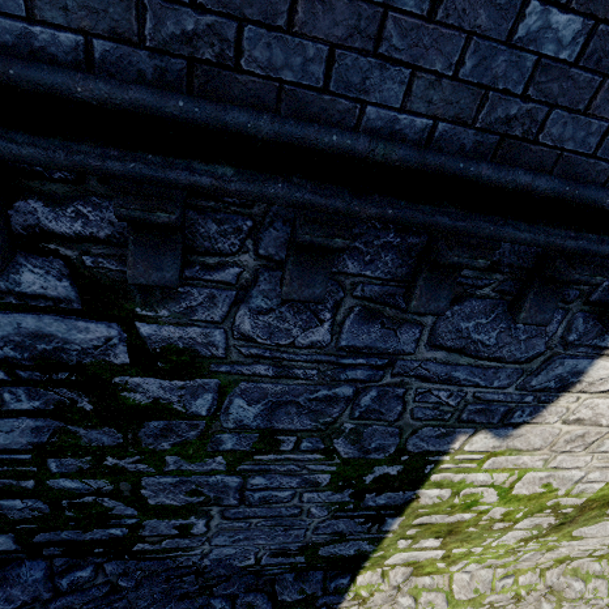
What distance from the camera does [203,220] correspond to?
2.79 m

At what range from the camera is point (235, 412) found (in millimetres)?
4201

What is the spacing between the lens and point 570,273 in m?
2.85

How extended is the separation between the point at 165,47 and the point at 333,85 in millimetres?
700

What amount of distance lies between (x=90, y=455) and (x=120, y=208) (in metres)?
3.15

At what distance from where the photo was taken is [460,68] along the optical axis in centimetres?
178

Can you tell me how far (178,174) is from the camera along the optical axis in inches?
83.8

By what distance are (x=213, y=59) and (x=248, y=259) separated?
1458 mm

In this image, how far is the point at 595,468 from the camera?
5863 millimetres

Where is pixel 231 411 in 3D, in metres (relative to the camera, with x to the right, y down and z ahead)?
(-0.68, 1.02, 4.18)

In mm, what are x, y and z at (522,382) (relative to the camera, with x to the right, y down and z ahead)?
(2326, 828, 4278)

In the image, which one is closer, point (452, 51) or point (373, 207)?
point (452, 51)

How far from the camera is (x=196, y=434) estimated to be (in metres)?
4.39

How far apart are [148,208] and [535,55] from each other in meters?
2.06

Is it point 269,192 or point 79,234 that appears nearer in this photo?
point 269,192

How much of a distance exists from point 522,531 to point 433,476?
10.7 ft

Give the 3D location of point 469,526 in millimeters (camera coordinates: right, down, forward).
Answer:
(2739, 3636, 6804)

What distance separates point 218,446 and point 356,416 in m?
1.47

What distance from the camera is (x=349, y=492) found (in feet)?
18.2

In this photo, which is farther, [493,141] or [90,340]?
[90,340]

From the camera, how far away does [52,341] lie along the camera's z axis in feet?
11.2

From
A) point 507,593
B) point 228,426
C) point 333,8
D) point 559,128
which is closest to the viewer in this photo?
point 333,8

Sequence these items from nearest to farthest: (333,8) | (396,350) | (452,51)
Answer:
(333,8)
(452,51)
(396,350)
